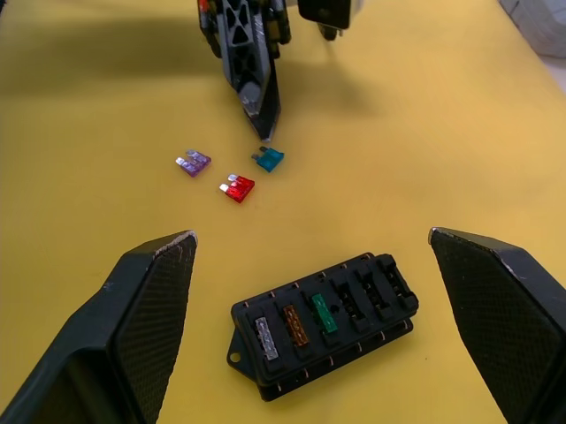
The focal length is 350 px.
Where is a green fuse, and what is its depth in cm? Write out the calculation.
Position in the image: (324, 314)
Edges: (315, 294), (332, 331)
Size in pixels = sqrt((332 - 315)^2 + (331 - 294)^2) = 41 px
True size: about 2.0 cm
Depth = focal length * true size / size in pixels = 350 * 2.0 / 41 = 17.1 cm
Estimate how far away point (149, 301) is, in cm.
6.9
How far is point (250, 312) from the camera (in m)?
0.18
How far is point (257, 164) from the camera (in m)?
0.25
